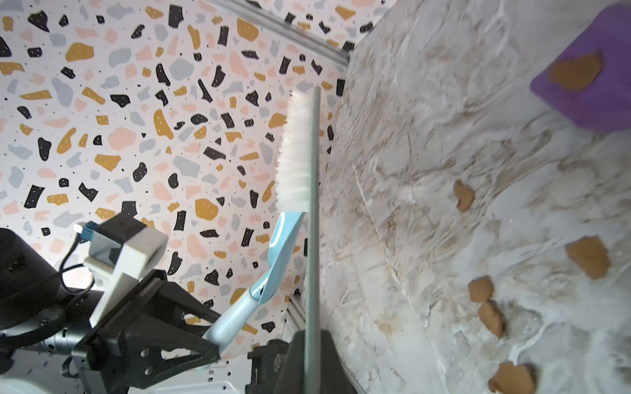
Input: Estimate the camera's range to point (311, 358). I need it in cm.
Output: Looks like 7.4 cm.
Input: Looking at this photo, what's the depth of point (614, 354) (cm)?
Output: Depth: 17.6 cm.
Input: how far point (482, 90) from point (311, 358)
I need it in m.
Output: Around 0.362 m, point to point.
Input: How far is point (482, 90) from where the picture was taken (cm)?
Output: It's 32.0 cm away.
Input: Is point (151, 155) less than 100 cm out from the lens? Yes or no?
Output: yes
